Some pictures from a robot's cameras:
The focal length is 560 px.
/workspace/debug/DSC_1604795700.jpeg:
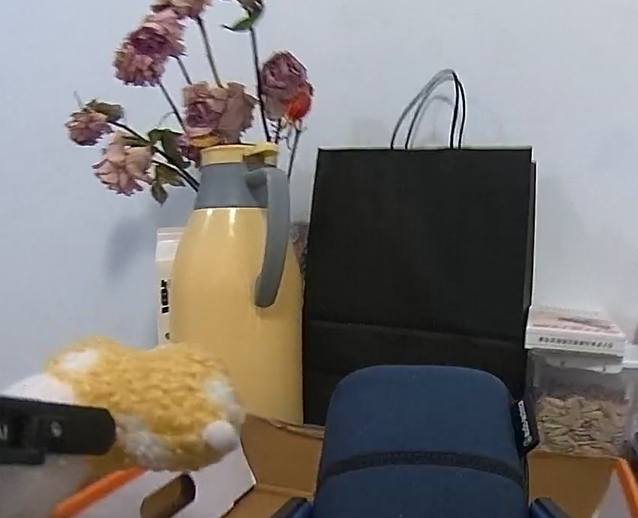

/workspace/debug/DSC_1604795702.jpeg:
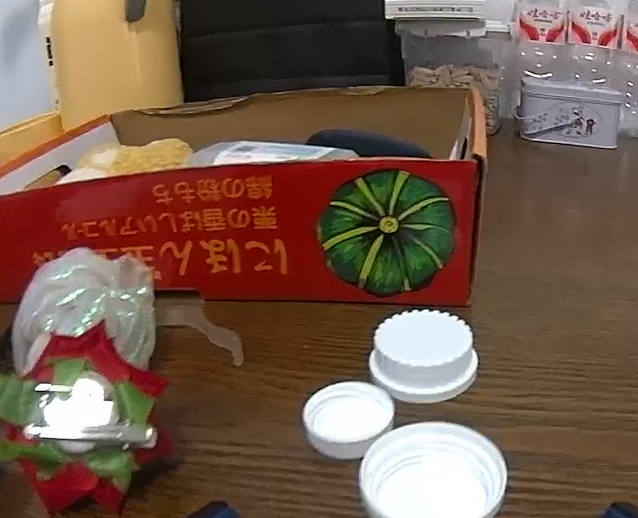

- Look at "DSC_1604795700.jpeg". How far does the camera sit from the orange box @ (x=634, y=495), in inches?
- About 11.0 inches.
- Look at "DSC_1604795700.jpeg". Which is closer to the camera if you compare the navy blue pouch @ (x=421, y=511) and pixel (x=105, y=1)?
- The navy blue pouch @ (x=421, y=511).
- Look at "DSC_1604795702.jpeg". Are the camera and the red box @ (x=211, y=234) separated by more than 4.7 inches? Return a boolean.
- True
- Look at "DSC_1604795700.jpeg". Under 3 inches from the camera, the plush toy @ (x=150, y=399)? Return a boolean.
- False
